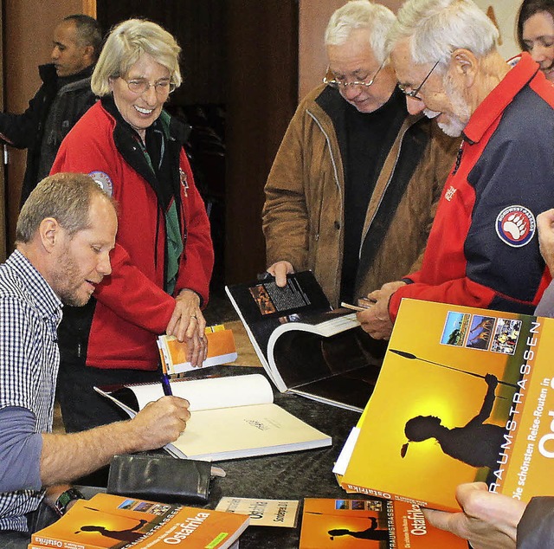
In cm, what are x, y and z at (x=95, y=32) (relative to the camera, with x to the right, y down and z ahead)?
(-99, -132, 451)

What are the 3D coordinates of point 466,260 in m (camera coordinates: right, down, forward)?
(0.44, -0.03, 1.90)

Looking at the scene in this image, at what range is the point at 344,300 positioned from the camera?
2.79 metres

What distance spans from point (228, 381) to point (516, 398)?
1110 mm

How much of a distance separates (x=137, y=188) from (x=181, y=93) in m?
4.45

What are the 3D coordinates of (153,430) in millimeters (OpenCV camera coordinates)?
(-268, 340, 1791)

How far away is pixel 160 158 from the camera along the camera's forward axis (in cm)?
267

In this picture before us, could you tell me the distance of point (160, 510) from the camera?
1.43 m

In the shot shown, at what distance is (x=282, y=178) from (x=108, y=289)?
809mm

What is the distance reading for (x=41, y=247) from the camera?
1897 mm

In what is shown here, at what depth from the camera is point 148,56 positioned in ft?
8.29

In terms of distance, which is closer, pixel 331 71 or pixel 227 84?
pixel 331 71

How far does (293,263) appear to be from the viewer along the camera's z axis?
2.79 meters

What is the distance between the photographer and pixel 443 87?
1.91 meters

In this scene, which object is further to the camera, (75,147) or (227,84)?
(227,84)

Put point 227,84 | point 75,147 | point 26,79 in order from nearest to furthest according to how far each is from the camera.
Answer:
point 75,147, point 26,79, point 227,84

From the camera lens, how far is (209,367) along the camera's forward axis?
242cm

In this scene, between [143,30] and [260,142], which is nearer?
[143,30]

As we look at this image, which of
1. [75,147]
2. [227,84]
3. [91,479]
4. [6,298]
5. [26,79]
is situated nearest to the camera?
[6,298]

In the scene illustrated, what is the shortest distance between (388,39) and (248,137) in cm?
437

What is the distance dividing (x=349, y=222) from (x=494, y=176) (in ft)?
3.32

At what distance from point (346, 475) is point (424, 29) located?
3.70 feet

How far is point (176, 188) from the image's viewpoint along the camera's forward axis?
8.73 ft
